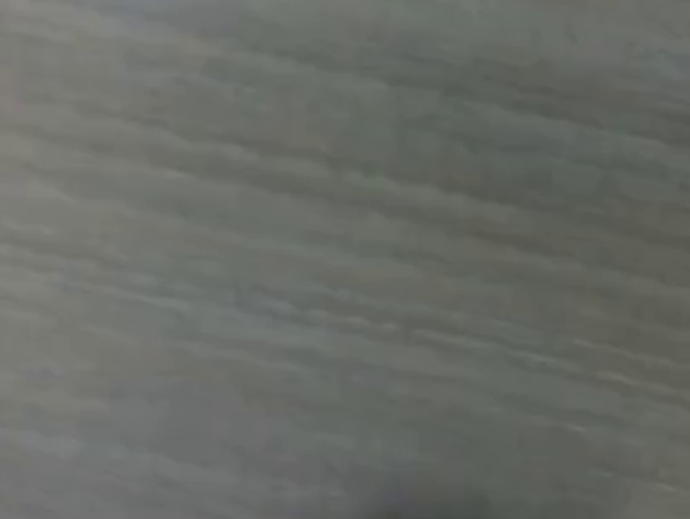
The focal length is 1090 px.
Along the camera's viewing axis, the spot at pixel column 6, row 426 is 20.7 centimeters out.
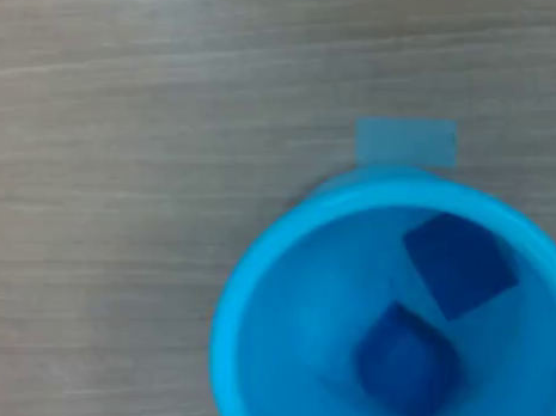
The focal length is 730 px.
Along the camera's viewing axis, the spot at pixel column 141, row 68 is 25.0 centimeters out.
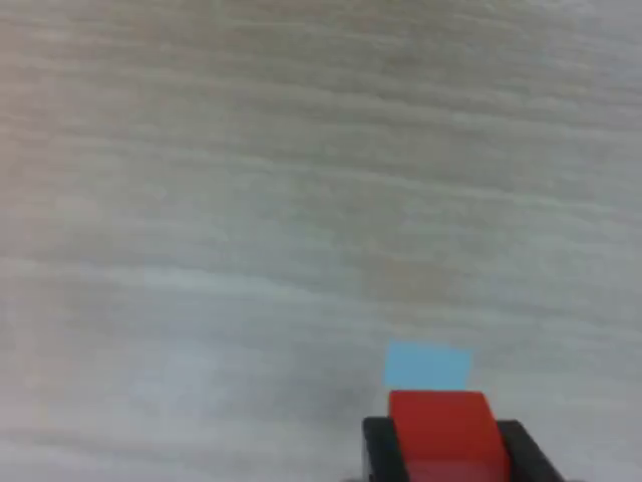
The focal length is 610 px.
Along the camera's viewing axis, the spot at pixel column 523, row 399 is 20.8 centimeters out.
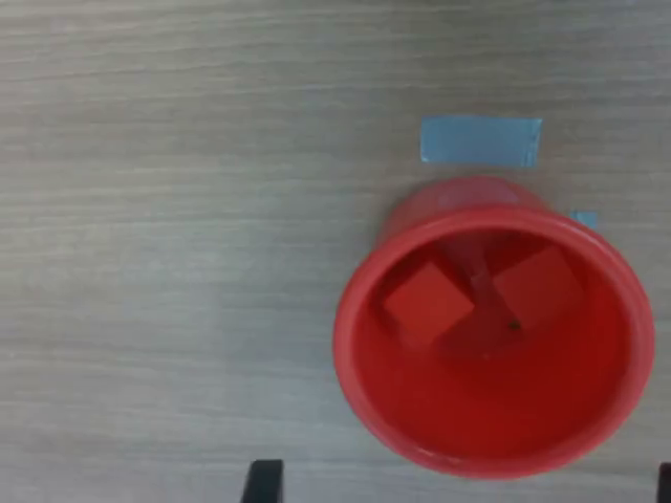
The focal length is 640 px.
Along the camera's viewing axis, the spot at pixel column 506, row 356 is 26.0 centimeters out.
